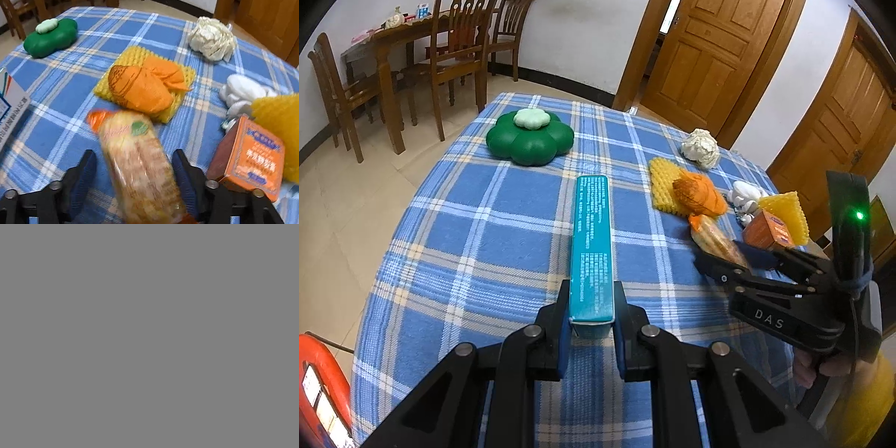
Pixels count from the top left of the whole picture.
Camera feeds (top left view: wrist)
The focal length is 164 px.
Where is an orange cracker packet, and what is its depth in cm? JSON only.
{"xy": [139, 168], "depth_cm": 9.5}
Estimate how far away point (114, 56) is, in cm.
19.5
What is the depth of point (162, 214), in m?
0.08
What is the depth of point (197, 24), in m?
0.18
